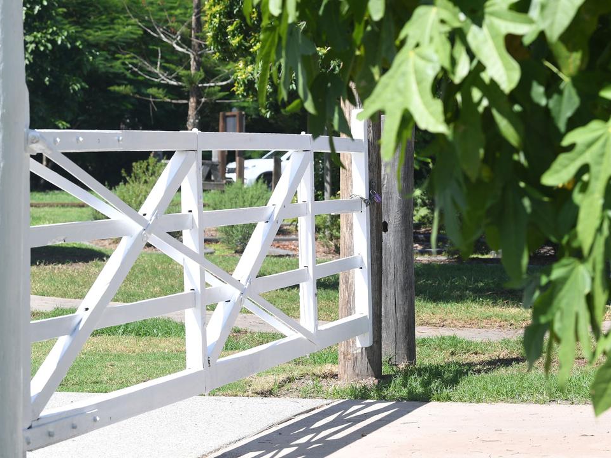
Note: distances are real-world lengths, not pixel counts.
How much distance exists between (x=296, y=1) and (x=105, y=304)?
2.62 meters

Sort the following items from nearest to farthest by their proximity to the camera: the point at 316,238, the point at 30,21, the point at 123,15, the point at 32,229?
1. the point at 32,229
2. the point at 316,238
3. the point at 30,21
4. the point at 123,15

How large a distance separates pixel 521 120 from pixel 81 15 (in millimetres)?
33551

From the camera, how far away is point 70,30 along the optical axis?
2536cm

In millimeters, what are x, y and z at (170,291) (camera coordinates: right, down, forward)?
(-1626, 758, 11145)

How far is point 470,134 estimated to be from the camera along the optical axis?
1593 millimetres

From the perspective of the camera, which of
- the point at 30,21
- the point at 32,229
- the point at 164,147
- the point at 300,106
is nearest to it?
the point at 300,106

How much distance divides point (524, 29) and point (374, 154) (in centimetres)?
507

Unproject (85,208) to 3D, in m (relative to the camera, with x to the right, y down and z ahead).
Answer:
(-5.72, -0.52, 24.05)

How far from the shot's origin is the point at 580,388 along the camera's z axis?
6046 millimetres

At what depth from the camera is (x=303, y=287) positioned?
5989 millimetres

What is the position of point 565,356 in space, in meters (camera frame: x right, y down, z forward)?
(0.45, 0.22, 1.57)

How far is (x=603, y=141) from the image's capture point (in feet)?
4.97

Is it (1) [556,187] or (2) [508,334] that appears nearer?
(1) [556,187]

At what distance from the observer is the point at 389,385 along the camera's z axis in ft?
20.8

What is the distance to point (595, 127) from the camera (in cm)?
154

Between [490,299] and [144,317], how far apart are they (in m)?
6.84

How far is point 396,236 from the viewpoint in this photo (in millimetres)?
6869

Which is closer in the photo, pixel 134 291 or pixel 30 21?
pixel 134 291

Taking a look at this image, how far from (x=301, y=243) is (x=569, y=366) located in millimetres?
4544

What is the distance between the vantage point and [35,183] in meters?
33.9

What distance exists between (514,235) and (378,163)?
499 cm
